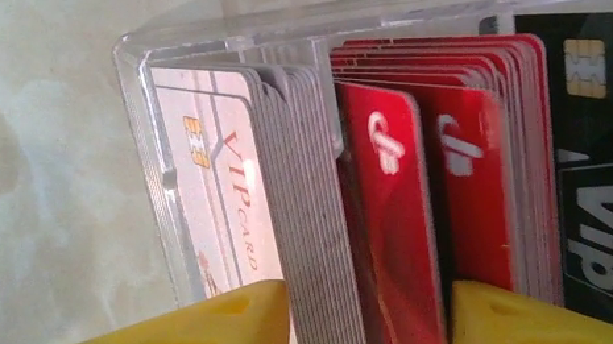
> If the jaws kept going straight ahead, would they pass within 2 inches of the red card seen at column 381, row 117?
Yes
